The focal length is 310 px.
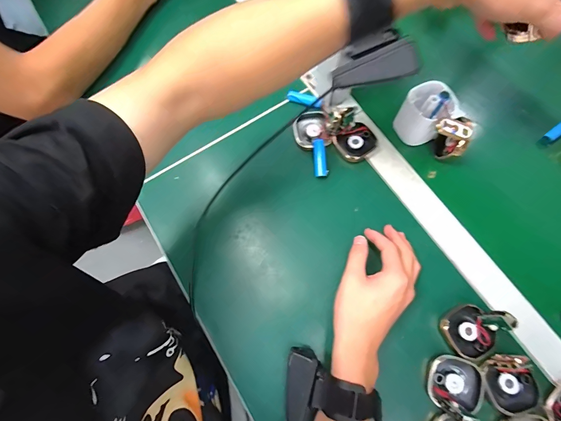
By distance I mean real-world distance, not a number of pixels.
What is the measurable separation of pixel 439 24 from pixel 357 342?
57.8cm

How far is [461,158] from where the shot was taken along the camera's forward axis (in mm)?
877

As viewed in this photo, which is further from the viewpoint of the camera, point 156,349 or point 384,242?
point 384,242

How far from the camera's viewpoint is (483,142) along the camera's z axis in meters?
0.848

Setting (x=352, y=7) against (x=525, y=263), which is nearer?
(x=352, y=7)

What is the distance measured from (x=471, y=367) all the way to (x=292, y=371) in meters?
0.200

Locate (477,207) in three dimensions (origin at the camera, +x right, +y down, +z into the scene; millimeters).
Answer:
(536, -8, 843)

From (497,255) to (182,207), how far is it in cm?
77.6

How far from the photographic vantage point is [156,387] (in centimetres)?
30.7

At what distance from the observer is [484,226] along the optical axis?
822 mm

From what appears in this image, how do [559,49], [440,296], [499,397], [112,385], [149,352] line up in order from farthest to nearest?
1. [559,49]
2. [440,296]
3. [499,397]
4. [149,352]
5. [112,385]

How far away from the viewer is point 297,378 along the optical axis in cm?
31.4

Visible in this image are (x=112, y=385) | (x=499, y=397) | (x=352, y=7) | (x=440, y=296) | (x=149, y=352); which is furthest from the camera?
(x=440, y=296)

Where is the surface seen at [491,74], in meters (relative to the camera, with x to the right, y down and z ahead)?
(0.543, -0.349, 0.798)

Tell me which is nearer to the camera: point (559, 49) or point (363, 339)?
point (363, 339)

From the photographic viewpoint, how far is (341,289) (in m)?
0.328

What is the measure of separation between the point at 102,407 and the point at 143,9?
0.558 metres

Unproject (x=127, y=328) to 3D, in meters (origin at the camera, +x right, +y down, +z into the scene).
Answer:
(-0.127, 0.097, 0.256)

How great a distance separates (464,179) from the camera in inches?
34.35

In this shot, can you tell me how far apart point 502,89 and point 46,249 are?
100.3 centimetres

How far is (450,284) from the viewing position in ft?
1.301

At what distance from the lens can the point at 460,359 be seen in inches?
13.47

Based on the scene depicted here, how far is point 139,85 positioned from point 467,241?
0.408 m
